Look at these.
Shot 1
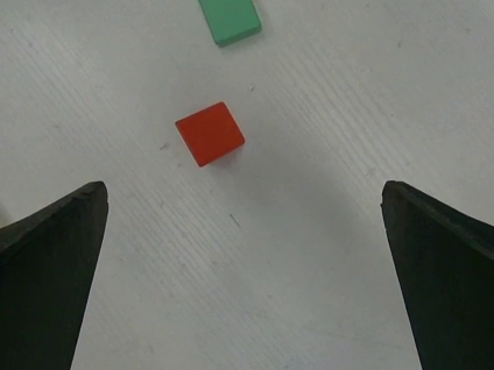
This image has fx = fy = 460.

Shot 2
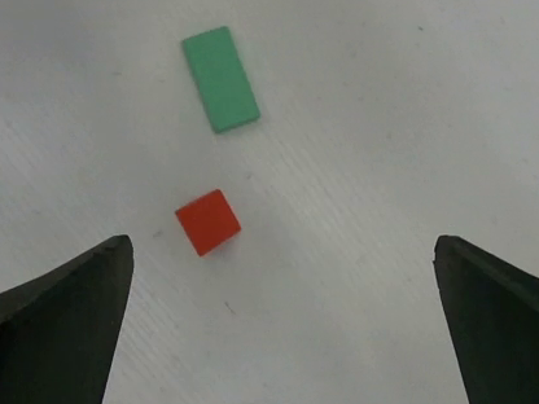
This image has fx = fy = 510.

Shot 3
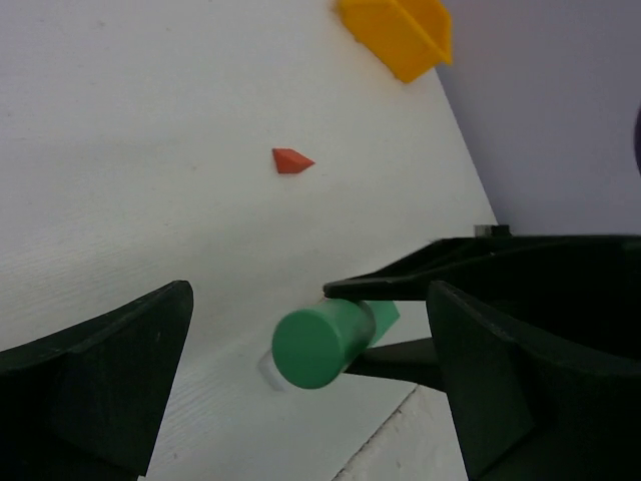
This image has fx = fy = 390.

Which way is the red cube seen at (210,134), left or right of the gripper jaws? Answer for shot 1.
left
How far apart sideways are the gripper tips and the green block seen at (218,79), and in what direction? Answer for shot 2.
left by 43mm
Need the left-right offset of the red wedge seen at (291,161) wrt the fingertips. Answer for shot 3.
left by 26mm
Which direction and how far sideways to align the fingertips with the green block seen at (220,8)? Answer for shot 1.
left by 17mm
